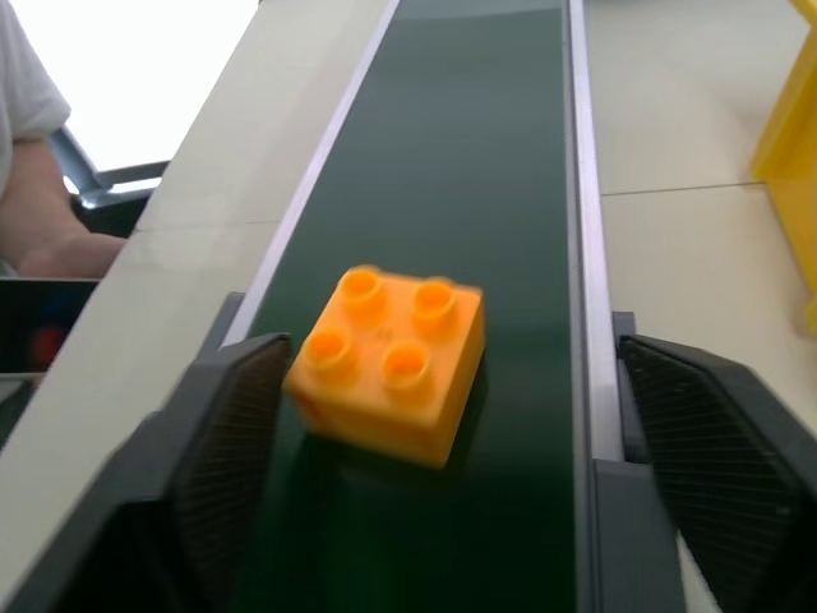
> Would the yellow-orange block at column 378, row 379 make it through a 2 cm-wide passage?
nope
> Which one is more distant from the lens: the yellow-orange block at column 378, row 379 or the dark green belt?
I think the dark green belt.
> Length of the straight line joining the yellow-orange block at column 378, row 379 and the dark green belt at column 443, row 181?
Roughly 8.2 cm in a straight line.
